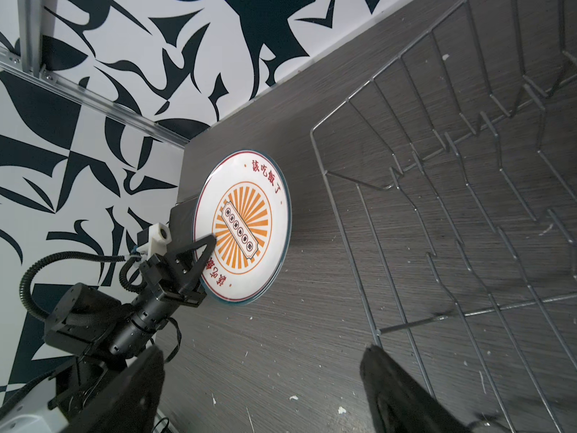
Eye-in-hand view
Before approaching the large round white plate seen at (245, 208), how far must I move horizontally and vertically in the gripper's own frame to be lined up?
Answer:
2.4cm to the left; 5.6cm down
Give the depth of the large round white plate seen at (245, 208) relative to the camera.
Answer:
Approximately 34.8cm
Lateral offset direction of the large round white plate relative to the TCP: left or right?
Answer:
Left
